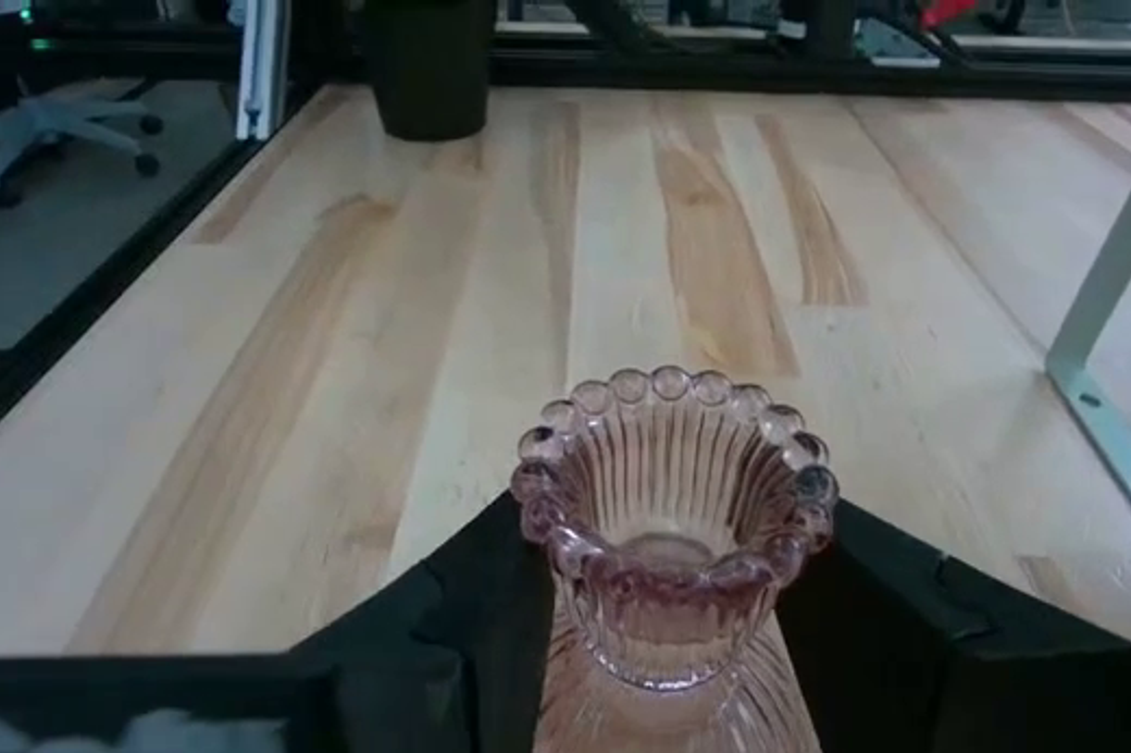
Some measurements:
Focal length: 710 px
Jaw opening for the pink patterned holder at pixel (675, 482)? 3.8 cm.
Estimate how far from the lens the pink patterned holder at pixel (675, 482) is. 10.7 cm.
